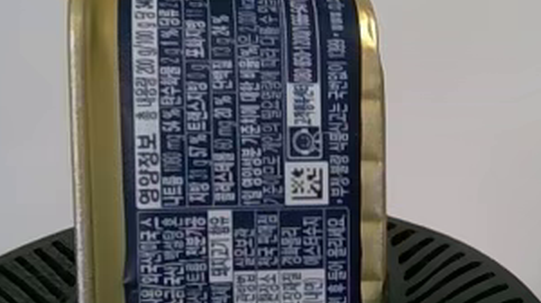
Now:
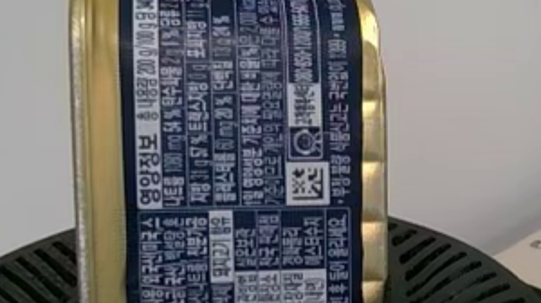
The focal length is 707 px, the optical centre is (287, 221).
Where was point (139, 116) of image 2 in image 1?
moved
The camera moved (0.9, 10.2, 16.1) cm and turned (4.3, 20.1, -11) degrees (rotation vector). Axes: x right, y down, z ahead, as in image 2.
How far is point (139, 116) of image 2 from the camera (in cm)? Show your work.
In image 1: it moved, so can't triangulate
Depth ≈ 9.9 cm
